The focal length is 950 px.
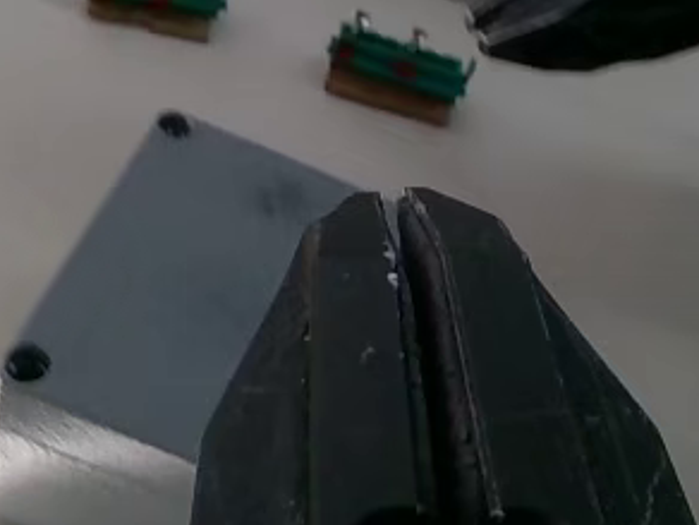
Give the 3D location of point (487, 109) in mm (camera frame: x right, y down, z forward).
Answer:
(49, -55, 337)

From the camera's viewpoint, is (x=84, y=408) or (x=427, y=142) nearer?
(x=84, y=408)

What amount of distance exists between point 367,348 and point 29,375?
11.8 centimetres

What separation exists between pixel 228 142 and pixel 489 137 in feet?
0.461

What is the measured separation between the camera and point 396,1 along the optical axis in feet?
1.186

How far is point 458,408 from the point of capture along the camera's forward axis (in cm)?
6.6

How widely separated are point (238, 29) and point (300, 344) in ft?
0.876

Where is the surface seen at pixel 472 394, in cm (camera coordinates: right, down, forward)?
(0.8, 0.9, 6.6)

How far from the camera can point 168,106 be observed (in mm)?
287

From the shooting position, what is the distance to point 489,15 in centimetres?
22.2

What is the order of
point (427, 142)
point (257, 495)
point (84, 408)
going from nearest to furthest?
1. point (257, 495)
2. point (84, 408)
3. point (427, 142)

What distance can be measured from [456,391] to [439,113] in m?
0.264

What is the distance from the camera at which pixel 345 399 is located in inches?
2.58

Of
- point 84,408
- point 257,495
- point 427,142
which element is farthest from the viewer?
point 427,142

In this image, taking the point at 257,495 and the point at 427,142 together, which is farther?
the point at 427,142

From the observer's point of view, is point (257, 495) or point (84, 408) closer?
point (257, 495)

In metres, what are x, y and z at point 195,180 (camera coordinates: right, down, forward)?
(-0.033, -0.018, 0.201)

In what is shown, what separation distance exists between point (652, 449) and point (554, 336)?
0.034 ft

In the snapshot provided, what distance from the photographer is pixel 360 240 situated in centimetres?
8.3

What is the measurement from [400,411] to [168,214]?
135 mm

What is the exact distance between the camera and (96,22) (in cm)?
30.0

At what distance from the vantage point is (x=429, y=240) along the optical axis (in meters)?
0.082

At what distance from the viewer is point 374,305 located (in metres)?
0.074
